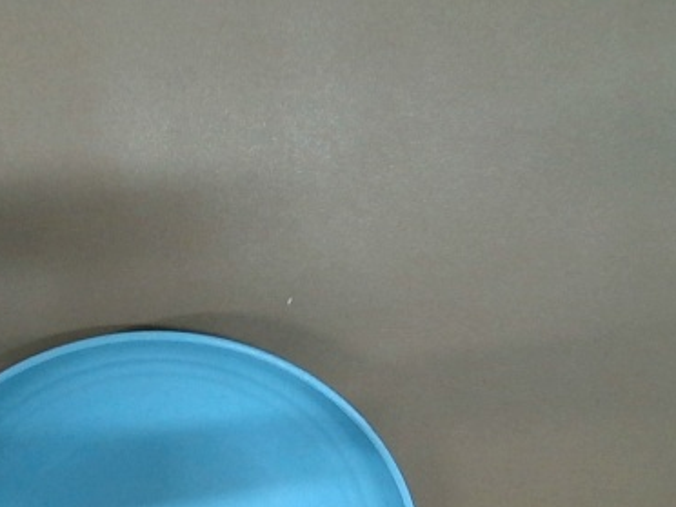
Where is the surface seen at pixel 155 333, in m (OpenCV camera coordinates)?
(-0.060, 0.026, 0.225)

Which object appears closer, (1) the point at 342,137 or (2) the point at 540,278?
(1) the point at 342,137

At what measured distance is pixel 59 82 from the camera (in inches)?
9.33

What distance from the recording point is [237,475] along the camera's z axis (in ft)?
0.84

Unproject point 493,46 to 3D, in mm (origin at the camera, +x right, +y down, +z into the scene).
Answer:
(55, -74, 271)

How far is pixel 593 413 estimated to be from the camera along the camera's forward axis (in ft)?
0.96

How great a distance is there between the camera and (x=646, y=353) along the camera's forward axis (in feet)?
0.97

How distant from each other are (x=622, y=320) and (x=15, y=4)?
0.25 metres

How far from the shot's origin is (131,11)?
9.49 inches

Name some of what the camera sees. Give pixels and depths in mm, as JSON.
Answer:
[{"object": "blue plate", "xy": [35, 484], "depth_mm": 239}]

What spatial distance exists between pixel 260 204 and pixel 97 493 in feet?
0.40

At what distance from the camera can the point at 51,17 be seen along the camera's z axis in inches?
9.26

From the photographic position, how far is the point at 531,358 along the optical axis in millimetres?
284

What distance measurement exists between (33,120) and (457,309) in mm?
169

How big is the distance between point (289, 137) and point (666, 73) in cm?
14.5

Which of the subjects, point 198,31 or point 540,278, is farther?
point 540,278

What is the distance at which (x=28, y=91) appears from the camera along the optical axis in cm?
23.5
